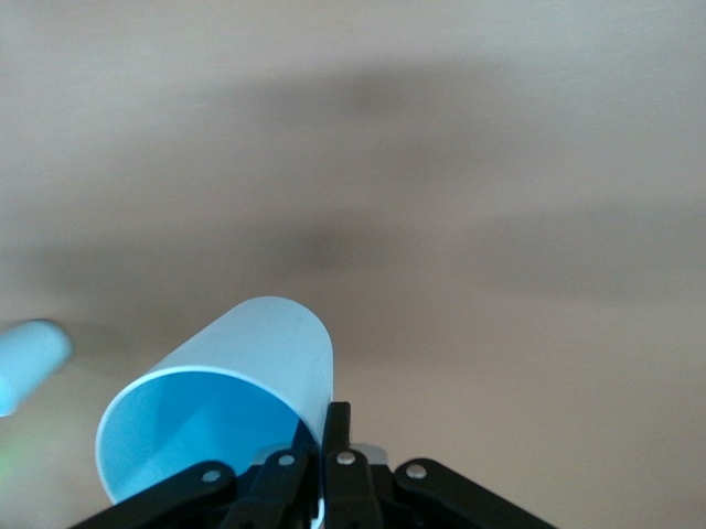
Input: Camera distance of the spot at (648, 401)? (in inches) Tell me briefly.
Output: Seen from the camera, the spot at (648, 401) lies at a depth of 13.6 in.
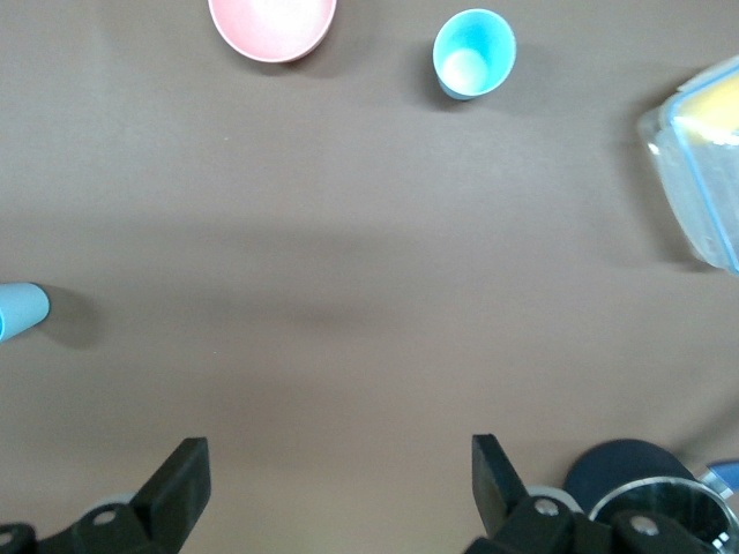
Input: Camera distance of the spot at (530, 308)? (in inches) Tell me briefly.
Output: Seen from the camera, the spot at (530, 308) lies at a depth of 21.6 in.
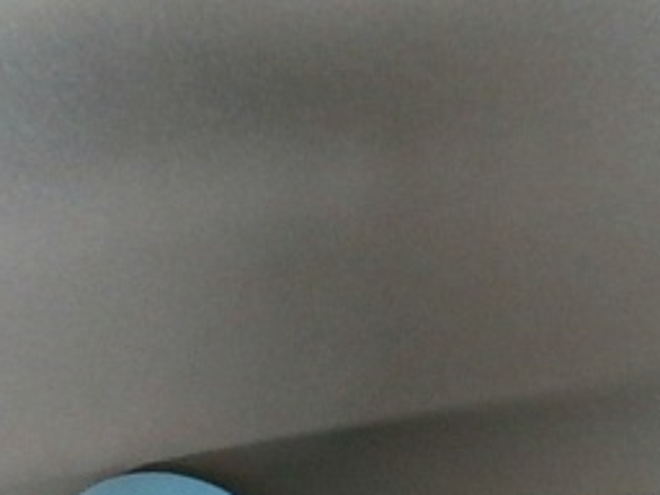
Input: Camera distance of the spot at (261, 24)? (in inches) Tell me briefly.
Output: Seen from the camera, the spot at (261, 24) lies at a depth of 6.9 in.
